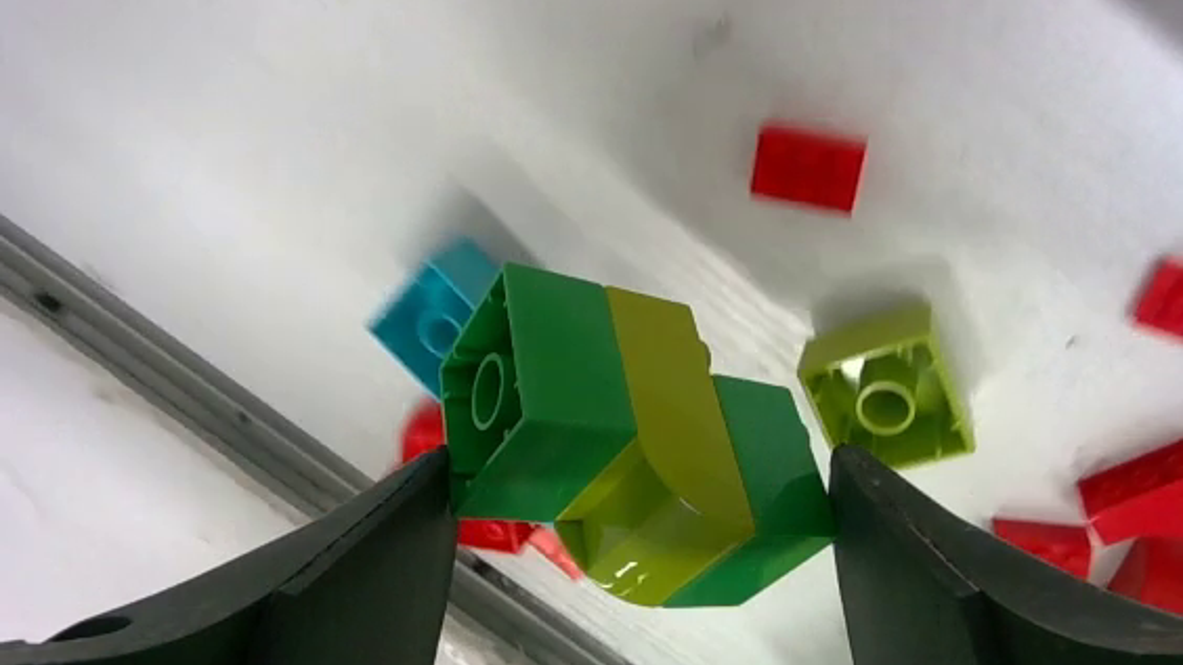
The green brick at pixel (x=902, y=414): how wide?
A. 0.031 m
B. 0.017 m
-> A
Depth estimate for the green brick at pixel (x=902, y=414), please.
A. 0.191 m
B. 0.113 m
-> A
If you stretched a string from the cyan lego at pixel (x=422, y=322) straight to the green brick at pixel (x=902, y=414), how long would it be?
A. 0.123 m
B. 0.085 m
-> A
